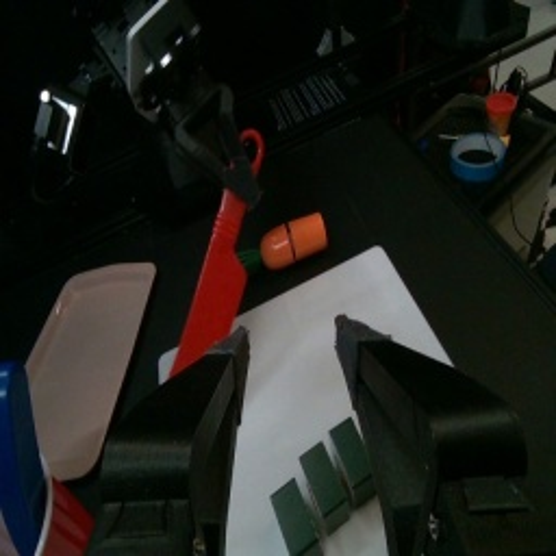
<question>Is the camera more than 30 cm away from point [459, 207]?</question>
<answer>Yes.</answer>
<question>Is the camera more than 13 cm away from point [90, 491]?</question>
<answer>Yes.</answer>
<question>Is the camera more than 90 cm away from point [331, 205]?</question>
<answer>No.</answer>
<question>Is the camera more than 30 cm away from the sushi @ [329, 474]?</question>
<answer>No.</answer>
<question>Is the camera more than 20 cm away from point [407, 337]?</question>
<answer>Yes.</answer>
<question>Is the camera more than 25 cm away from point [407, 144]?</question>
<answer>Yes.</answer>
